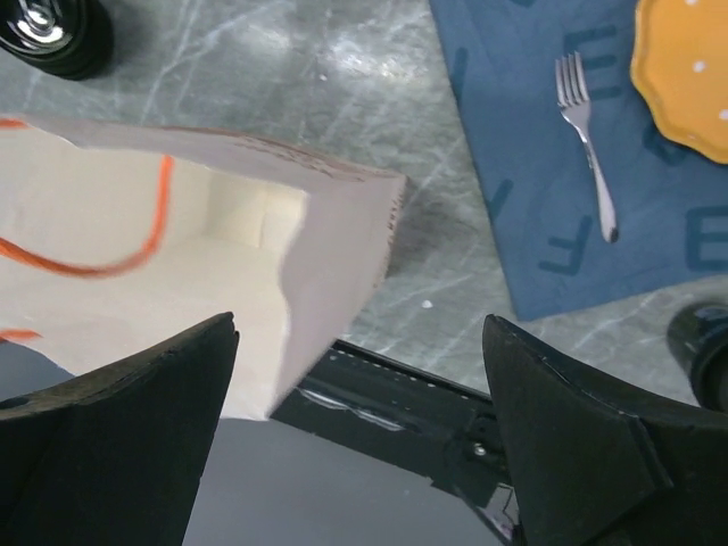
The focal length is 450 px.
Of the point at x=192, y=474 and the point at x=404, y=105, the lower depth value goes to the point at x=192, y=474.
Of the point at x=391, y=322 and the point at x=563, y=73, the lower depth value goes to the point at x=563, y=73.
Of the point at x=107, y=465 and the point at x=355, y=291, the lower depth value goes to the point at x=107, y=465.
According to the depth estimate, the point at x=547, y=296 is 0.425 metres from the camera.
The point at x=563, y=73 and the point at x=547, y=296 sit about 0.198 metres from each other.
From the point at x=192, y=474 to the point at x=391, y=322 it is 0.365 metres.
